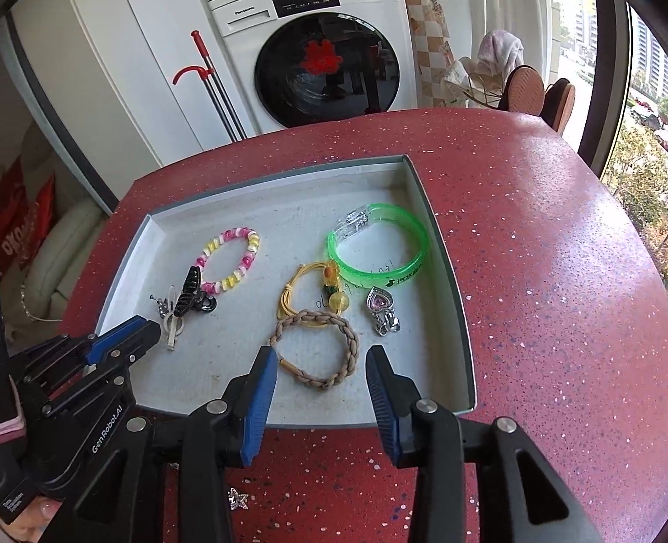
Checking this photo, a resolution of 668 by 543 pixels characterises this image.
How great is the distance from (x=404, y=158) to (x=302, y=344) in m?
0.177

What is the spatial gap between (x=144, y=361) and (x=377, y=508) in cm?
21.3

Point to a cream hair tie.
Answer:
(172, 335)

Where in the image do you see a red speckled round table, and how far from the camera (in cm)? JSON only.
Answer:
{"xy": [553, 292], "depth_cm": 16.4}

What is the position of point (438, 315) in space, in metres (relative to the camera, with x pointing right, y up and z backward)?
(0.067, -0.027, -0.167)

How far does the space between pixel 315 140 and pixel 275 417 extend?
33.0 cm

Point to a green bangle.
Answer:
[413,233]

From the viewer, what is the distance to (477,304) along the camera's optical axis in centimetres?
17.5

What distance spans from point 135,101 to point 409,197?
857mm

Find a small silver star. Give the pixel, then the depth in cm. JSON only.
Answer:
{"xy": [238, 499], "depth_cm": 12.1}

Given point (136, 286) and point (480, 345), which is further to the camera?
point (136, 286)

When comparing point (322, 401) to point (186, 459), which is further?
point (322, 401)

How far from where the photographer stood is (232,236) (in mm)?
248

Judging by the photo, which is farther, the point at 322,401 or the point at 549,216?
the point at 549,216

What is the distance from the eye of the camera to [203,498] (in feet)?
0.130

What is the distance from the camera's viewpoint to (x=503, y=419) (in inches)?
2.62

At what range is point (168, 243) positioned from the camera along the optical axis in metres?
0.276

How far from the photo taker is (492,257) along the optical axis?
0.635 feet

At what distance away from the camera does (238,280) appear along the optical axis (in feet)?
0.714

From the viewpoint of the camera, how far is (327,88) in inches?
32.10

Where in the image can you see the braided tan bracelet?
(350, 337)

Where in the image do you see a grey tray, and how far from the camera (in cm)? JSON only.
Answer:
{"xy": [445, 265], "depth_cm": 16.0}

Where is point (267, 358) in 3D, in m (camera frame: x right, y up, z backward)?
(-0.026, -0.034, -0.103)
